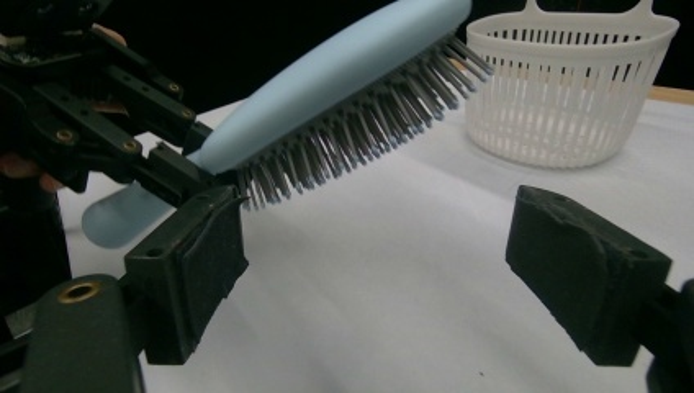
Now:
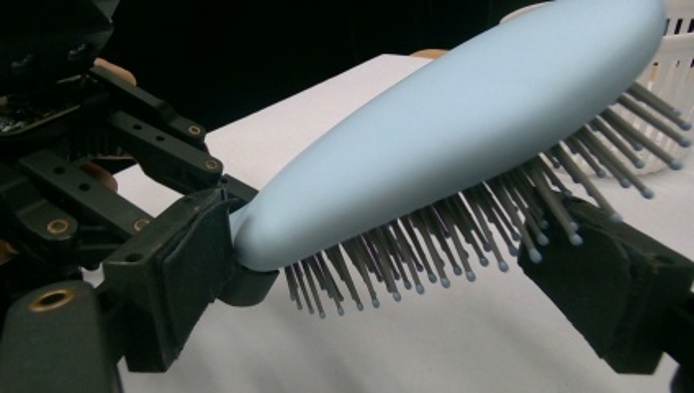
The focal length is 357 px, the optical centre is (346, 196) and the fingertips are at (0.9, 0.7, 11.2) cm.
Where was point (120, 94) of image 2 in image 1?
[113, 51]
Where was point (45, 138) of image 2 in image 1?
[52, 76]
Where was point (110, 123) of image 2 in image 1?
[104, 72]
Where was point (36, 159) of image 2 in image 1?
[47, 88]
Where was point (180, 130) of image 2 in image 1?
[162, 85]
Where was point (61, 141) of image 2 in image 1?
[64, 80]
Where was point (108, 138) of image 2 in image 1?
[101, 84]
